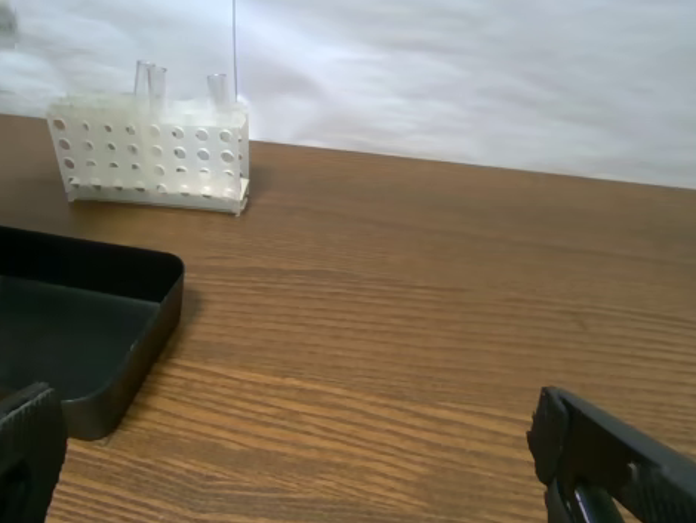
| left or right from the jaws to the white perforated rack at pixel x=148, y=151 | left |
| left or right from the jaws to the black tray at pixel x=51, y=308 | left |
| end effector approach distance the white perforated rack at pixel x=148, y=151 | 350 millimeters |
| fingertip approach offset of the black tray at pixel x=51, y=308 | 195 millimeters |
